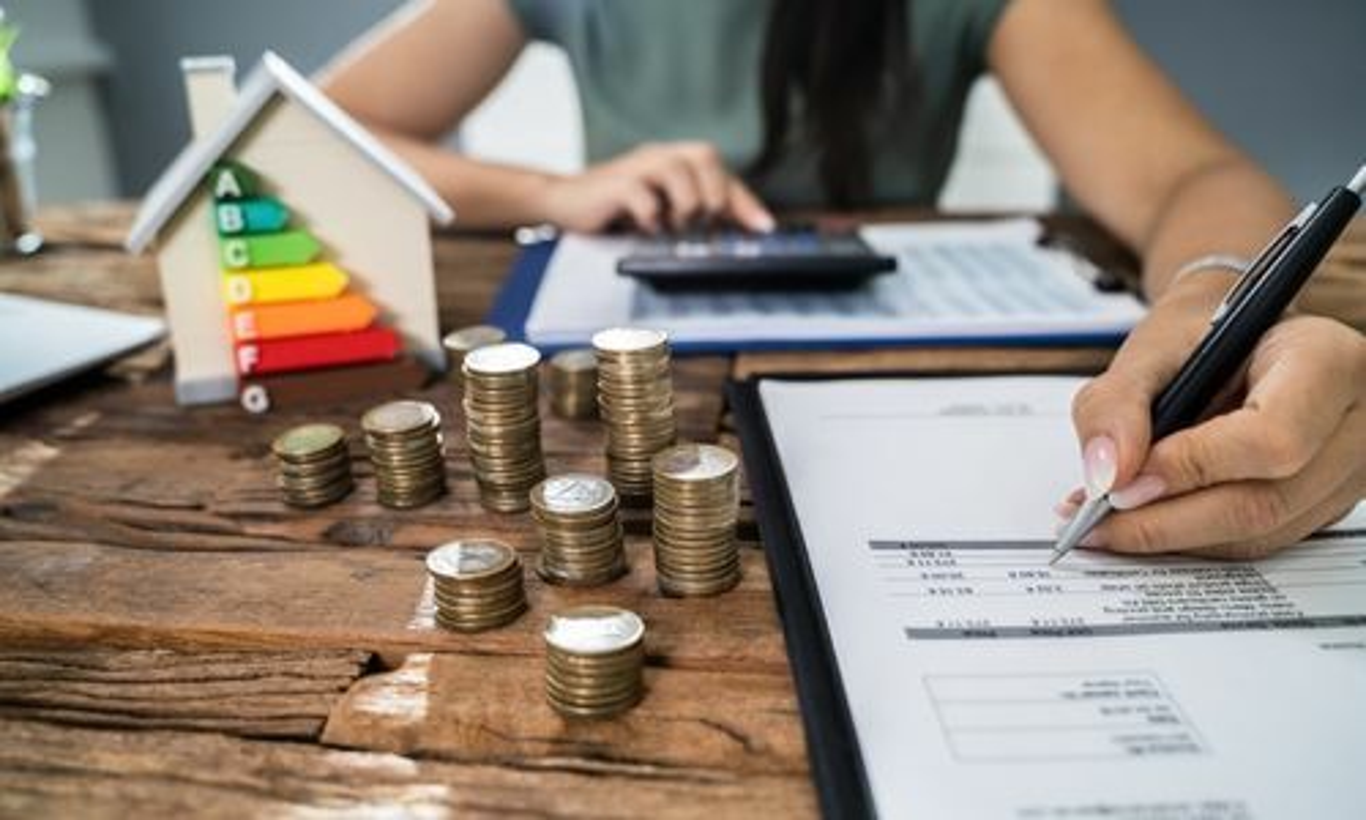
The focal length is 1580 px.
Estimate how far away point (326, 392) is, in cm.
53.2
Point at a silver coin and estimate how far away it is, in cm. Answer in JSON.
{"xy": [594, 630], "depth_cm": 38.4}
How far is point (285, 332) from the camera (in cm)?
52.6
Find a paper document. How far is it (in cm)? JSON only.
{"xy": [883, 307], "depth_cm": 59.0}
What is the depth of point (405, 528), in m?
0.450
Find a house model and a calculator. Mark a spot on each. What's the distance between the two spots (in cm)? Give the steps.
House model: pixel (285, 236), depth ≈ 52.5 cm
Calculator: pixel (755, 261), depth ≈ 59.7 cm
Gap in the image plane ≈ 15.9 cm
Depth gap = 59.7 − 52.5 = 7.2 cm
Distance = √(gap in the image plane² + depth gap²) = √(15.9² + 7.2²) = 17.5 cm
